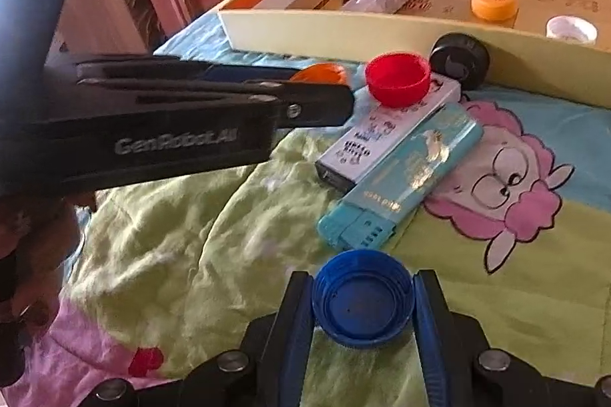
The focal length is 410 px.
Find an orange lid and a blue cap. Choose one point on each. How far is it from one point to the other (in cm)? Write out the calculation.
Orange lid: pixel (493, 1), depth ≈ 23.7 cm
Blue cap: pixel (363, 290), depth ≈ 12.3 cm
Offset in the image plane ≈ 16.9 cm
Depth offset = 23.7 − 12.3 = 11.4 cm
Straight-line distance = √(offset in the image plane² + depth offset²) = √(16.9² + 11.4²) = 20.4 cm
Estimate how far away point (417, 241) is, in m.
0.149
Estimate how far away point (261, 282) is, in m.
0.146
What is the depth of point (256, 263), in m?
0.152
